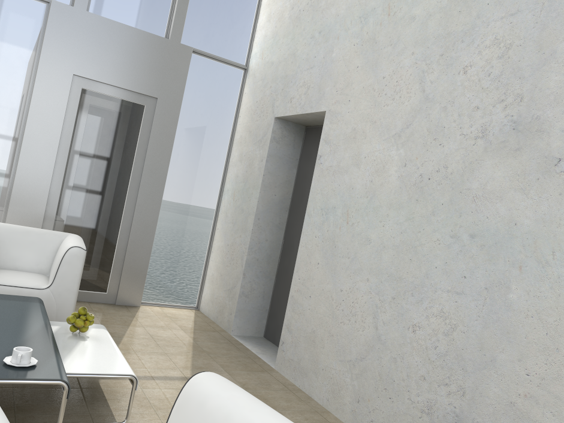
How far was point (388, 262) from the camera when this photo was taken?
3295 mm

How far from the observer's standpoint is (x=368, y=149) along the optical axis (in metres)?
3.66

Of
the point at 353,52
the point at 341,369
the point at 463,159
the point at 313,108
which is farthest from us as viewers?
the point at 313,108

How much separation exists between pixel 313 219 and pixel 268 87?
177cm

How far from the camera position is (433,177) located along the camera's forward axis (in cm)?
308

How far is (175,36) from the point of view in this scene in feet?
17.5

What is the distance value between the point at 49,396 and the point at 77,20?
3445 mm

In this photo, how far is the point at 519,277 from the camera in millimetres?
2479

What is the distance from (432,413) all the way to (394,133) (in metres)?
1.70

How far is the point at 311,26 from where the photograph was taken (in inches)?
185

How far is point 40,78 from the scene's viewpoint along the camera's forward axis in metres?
4.80

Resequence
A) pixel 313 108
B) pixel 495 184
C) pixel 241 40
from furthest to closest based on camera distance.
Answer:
pixel 241 40
pixel 313 108
pixel 495 184

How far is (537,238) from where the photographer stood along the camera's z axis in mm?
2435

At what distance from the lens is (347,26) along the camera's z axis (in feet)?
13.7

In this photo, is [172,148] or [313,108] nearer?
[313,108]

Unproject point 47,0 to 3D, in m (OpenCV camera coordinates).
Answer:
(-2.13, -1.92, 4.84)

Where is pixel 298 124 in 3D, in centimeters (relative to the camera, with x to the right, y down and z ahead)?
(16, -85, 516)

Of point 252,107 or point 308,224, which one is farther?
point 252,107

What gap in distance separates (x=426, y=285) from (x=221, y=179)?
10.8 feet

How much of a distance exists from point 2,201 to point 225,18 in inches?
113

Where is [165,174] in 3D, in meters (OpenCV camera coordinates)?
(-1.18, -0.38, 5.42)

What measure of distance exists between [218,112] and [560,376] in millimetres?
4345

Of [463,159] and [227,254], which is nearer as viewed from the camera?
[463,159]
